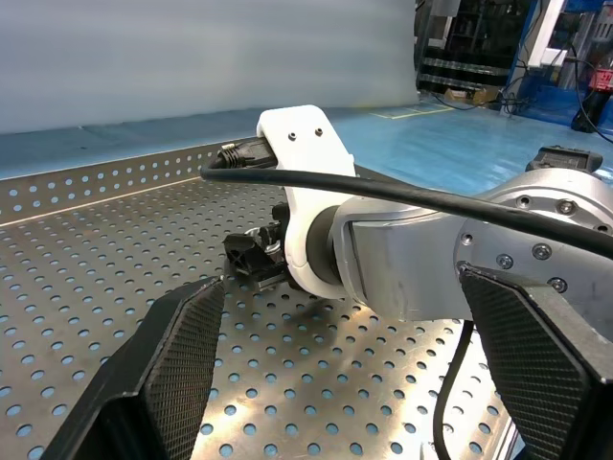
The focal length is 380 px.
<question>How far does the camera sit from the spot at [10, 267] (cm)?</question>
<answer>Close to 30.2 centimetres.</answer>
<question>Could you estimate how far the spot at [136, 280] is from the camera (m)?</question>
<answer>Around 0.313 metres.</answer>
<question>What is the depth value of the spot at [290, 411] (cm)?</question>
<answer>Roughly 22.7 centimetres from the viewpoint.</answer>
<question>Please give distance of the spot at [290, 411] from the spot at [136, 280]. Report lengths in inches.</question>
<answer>Roughly 6.8 inches.</answer>
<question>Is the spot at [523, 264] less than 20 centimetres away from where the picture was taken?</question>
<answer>Yes</answer>
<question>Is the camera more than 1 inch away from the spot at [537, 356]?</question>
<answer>Yes</answer>
